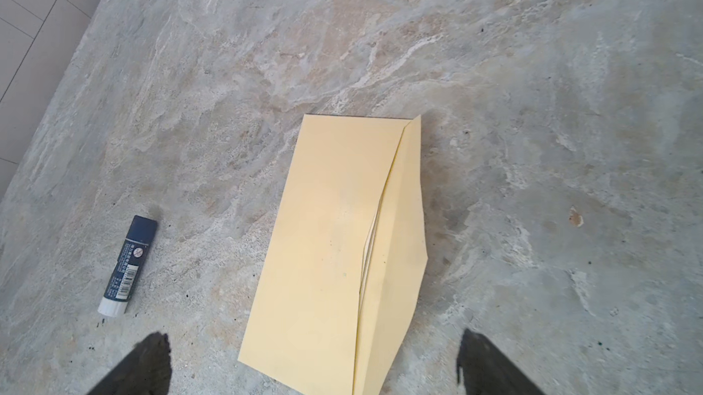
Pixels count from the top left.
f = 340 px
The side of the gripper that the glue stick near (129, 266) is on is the left.
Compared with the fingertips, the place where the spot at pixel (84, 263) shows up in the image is higher.
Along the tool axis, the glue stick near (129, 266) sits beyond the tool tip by 21.7 cm.
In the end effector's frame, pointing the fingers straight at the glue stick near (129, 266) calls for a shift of 19.2 cm to the left and 17.1 cm down.
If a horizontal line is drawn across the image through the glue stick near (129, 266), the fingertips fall below it.
